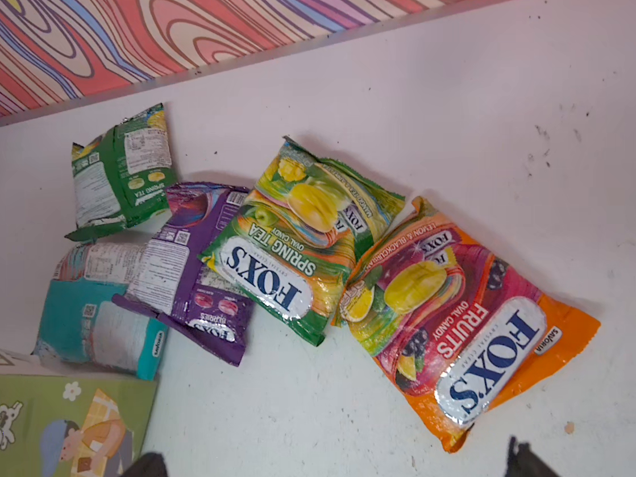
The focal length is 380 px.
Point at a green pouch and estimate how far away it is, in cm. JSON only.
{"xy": [122, 169], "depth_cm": 44.9}
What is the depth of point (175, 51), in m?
0.528
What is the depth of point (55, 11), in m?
0.483
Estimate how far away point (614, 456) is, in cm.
25.4
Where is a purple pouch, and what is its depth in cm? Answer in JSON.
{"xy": [175, 287], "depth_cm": 35.5}
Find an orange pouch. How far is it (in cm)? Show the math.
Location: (463, 332)
Edge pixels: (398, 388), (507, 264)
Size in pixels = sqrt((507 - 398)^2 + (388 - 264)^2) = 165 px
True size: about 11.9 cm
Depth = focal length * true size / size in pixels = 380 * 11.9 / 165 = 27.4 cm
